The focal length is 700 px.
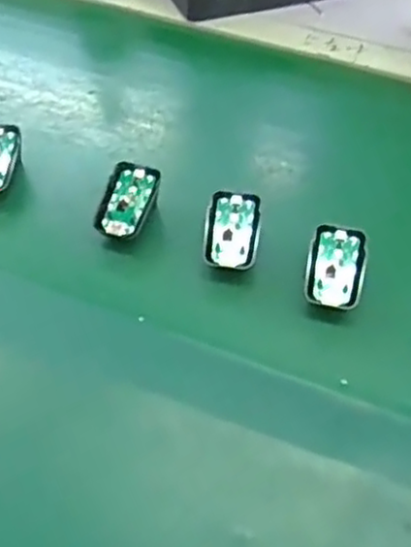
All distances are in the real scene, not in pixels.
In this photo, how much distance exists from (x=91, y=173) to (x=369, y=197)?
0.266m

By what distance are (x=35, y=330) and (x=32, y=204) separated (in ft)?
0.462

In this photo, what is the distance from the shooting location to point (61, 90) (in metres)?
0.739

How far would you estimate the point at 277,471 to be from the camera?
1.592ft

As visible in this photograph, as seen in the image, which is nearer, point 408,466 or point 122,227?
point 408,466

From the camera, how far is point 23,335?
564mm

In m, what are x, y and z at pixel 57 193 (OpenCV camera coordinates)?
(-0.137, -0.075, 0.656)

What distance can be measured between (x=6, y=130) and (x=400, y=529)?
1.535 feet

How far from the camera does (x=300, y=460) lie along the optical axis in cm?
48.9

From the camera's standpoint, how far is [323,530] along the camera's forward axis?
0.466m

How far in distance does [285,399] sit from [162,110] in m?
0.352

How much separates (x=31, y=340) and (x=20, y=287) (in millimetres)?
53

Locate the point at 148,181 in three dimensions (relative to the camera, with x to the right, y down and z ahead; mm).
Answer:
(-50, -81, 620)

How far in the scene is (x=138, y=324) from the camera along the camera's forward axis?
0.567m

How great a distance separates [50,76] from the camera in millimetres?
758

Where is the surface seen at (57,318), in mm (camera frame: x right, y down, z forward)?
(-116, 34, 570)

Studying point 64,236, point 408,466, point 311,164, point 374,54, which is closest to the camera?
point 408,466

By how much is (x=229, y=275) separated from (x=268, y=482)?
18.0 cm

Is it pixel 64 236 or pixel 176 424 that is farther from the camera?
pixel 64 236

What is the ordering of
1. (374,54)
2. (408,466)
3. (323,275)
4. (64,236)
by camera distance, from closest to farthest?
(408,466) → (323,275) → (64,236) → (374,54)

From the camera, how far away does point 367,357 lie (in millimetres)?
557

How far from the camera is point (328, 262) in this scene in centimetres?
56.5
